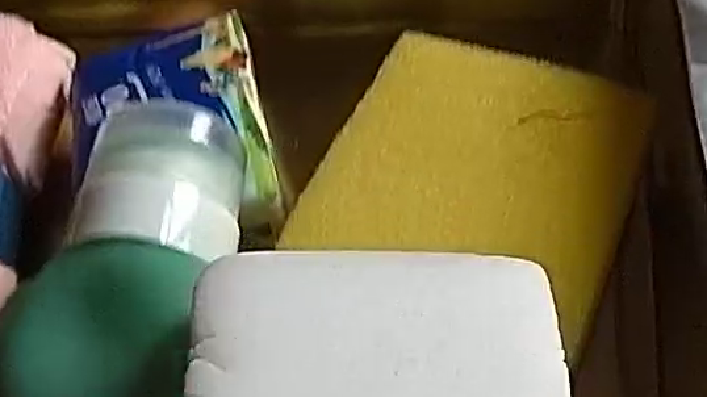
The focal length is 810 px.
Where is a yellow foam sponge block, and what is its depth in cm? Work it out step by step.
Pixel: (467, 150)
Edge pixels: (344, 125), (620, 230)
Span in the image = √((620 - 344)² + (230 - 125)²) = 295 px
True span ≈ 6.8 cm
Distance from the camera = focal length × true span / span in the image = 810 × 6.8 / 295 = 18.7 cm
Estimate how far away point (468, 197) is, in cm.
17.3
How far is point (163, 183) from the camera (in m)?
0.151
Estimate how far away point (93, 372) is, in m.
0.135
